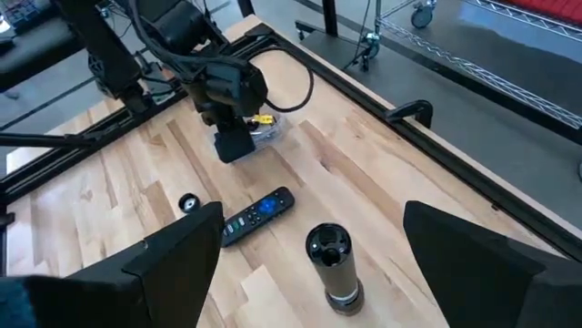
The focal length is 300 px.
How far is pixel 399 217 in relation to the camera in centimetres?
43.6

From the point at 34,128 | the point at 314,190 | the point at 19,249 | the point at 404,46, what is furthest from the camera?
the point at 34,128

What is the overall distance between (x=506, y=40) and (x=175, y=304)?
80.21 inches

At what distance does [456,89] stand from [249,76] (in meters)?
1.411

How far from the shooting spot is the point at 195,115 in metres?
0.673

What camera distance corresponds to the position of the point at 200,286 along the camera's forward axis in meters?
0.084

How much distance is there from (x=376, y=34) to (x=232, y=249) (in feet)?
5.179

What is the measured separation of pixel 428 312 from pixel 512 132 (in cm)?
123.1

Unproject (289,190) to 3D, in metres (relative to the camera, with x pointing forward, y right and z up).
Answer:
(0.502, 0.001, -0.046)

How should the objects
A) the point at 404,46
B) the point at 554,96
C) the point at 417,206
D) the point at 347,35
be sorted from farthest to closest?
1. the point at 347,35
2. the point at 404,46
3. the point at 554,96
4. the point at 417,206

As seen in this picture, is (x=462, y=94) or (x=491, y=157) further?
(x=462, y=94)

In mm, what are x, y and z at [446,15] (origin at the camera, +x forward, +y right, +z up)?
(1791, 969, 905)

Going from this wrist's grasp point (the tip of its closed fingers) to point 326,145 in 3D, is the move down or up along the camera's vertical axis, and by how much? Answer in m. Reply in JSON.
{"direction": "up", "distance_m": 0.052}

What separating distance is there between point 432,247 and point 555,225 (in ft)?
1.342

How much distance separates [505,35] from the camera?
159.3cm

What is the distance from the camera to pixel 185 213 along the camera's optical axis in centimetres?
52.5

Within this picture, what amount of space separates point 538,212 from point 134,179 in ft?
2.240

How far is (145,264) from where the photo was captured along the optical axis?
0.199ft

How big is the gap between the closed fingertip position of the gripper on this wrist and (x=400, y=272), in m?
0.340

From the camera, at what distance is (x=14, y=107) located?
2.350 m

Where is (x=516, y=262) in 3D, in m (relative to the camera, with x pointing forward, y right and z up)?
(0.062, 0.048, -0.021)

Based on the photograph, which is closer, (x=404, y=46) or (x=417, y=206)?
(x=417, y=206)

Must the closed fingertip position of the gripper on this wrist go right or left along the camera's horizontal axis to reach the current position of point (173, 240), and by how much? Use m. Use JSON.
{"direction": "left", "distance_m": 0.039}

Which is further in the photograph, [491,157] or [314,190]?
[491,157]

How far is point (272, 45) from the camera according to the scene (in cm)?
75.4

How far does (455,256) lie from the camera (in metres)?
0.079

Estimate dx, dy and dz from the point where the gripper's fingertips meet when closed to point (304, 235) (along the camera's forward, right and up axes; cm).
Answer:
(34.3, 1.3, -9.1)
